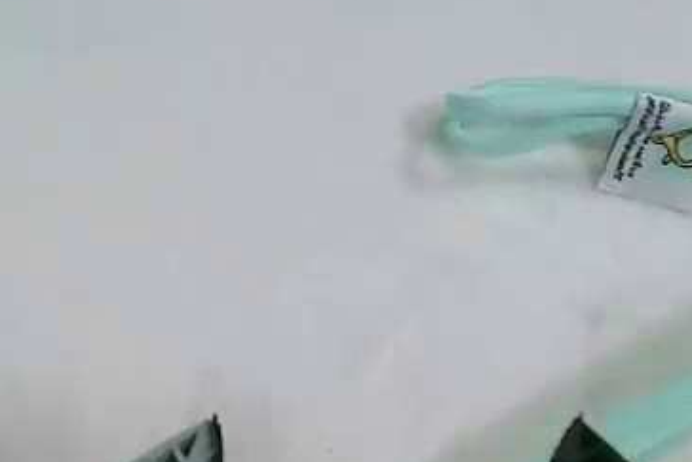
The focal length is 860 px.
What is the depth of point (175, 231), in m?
0.24
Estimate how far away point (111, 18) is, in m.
0.28
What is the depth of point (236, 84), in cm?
25.7
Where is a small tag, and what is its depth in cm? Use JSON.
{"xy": [666, 158], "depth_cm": 22.4}
